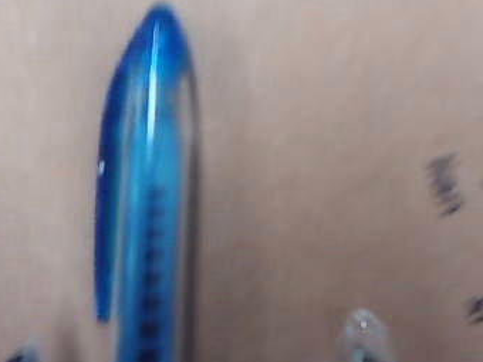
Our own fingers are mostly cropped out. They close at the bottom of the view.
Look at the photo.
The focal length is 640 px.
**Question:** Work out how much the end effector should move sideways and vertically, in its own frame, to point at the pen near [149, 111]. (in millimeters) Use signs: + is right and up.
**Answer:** (-8, 22)

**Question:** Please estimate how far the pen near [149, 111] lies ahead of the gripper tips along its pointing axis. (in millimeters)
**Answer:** 34

